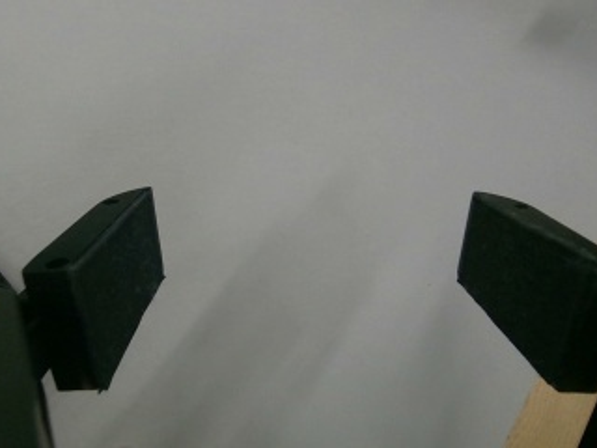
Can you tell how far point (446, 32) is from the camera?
20.1 centimeters.

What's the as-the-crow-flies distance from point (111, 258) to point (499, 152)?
16.4 centimeters.

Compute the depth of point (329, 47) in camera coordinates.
19.0 centimeters.

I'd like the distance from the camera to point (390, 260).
15.7 centimeters.

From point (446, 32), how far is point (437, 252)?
11.4 centimeters.

